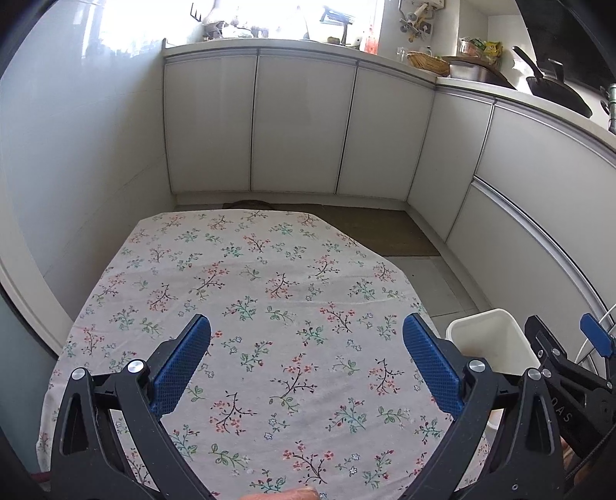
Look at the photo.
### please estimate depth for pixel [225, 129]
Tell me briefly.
Seen from the camera, pixel [225, 129] lies at a depth of 842mm.

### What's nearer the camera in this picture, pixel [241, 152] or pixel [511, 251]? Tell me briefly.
For pixel [241, 152] versus pixel [511, 251], closer to the camera is pixel [511, 251].

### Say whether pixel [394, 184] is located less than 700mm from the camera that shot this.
nope

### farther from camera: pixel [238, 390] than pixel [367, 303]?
nope

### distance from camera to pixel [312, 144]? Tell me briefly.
The z-distance from the camera to pixel [312, 144] is 941mm.

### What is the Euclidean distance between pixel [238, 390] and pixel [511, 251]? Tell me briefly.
As the crow flies, pixel [238, 390] to pixel [511, 251] is 800mm.

